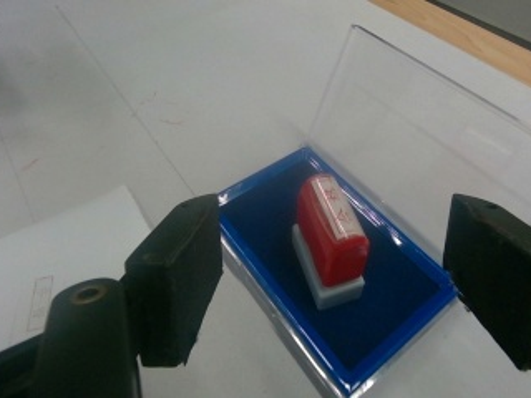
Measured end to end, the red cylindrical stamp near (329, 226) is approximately 5.2cm.
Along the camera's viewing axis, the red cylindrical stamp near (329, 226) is 16.1cm out.
